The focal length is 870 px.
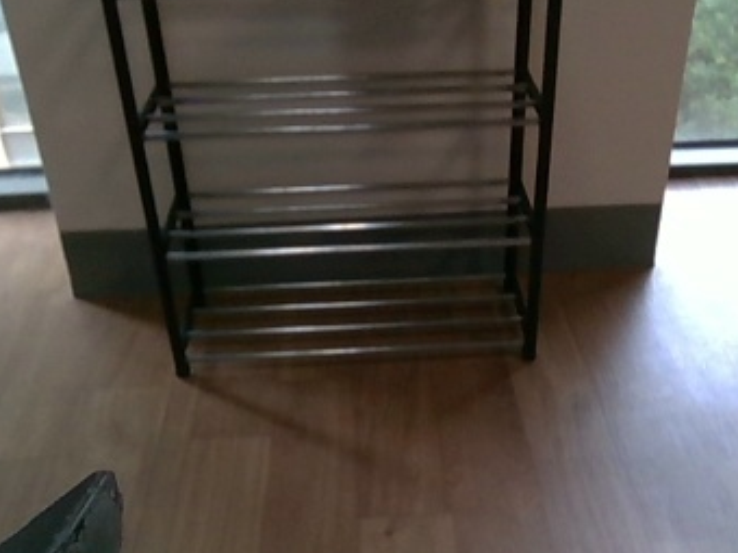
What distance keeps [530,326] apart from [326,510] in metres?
0.369

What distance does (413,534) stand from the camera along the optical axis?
83.3 cm

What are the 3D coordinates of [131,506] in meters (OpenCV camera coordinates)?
(-0.241, 0.235, 0.882)

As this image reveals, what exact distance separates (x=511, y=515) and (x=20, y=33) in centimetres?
82.1

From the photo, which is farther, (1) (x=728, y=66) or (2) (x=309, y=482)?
(1) (x=728, y=66)

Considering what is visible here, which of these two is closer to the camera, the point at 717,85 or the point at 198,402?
the point at 198,402

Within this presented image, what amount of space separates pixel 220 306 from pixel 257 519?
42.1cm

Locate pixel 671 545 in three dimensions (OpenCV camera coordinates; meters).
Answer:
(0.290, 0.258, 0.804)

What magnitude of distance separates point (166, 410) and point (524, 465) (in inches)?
16.37

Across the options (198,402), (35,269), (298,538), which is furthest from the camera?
(35,269)

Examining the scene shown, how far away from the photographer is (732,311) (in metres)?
1.154

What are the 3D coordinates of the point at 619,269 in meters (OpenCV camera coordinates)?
(0.368, -0.009, 1.255)

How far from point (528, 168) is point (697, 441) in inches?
17.50

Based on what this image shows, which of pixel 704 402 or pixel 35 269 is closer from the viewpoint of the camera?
pixel 704 402

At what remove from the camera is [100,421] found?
3.280 ft

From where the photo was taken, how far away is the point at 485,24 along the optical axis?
3.594 ft

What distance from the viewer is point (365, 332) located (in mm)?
1143

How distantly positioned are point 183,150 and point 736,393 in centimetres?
76.3

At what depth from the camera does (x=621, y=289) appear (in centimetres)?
121.3

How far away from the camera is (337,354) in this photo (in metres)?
1.094

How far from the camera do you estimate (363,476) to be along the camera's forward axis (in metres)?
0.903

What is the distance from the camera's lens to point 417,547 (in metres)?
0.816

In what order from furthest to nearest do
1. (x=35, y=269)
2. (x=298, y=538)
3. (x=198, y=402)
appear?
(x=35, y=269) → (x=198, y=402) → (x=298, y=538)
